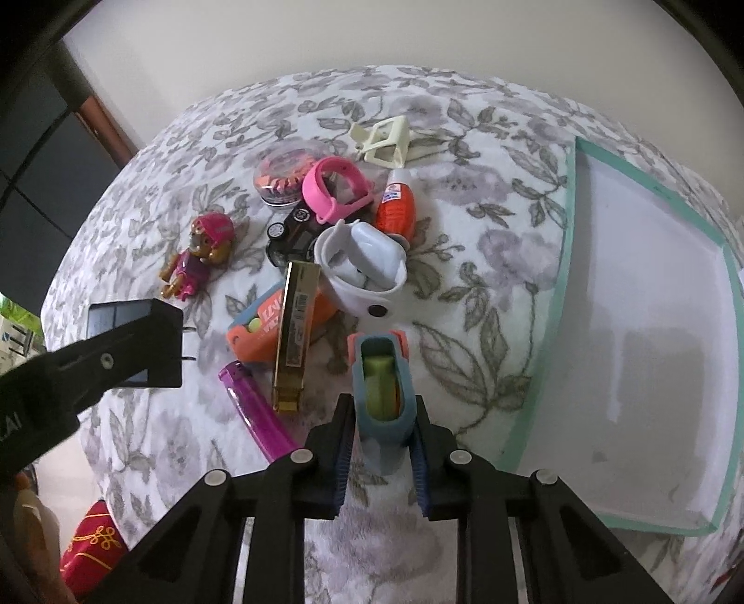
Kindly provide the distance between the gold bar at (295, 324) and the floral blanket at (489, 143). Report lengths in cm.
24.1cm
What's the range from the camera to the gold bar in cm?
13.6cm
Quick one: depth of the floral blanket in cm?
21.7cm
teleop here, will the gold bar fit between the pads at 3cm open? Return a boolean.
True
